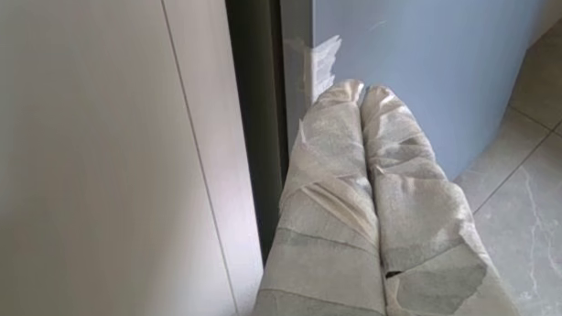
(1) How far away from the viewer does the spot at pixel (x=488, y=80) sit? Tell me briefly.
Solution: The estimated depth of the spot at pixel (x=488, y=80) from the camera is 106.3 centimetres.
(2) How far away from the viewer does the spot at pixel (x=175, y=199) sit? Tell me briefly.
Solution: The estimated depth of the spot at pixel (x=175, y=199) from the camera is 71.9 centimetres.
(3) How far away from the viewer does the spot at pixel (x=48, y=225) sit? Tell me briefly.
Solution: The estimated depth of the spot at pixel (x=48, y=225) from the camera is 59.1 centimetres.
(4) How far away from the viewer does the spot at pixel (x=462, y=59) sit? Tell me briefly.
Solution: The estimated depth of the spot at pixel (x=462, y=59) from the camera is 90.9 centimetres.
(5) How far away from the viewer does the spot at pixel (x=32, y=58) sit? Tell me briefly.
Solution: The estimated depth of the spot at pixel (x=32, y=58) from the camera is 46.5 centimetres.
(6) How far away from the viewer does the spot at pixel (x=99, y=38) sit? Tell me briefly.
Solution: The estimated depth of the spot at pixel (x=99, y=38) from the camera is 50.0 centimetres.
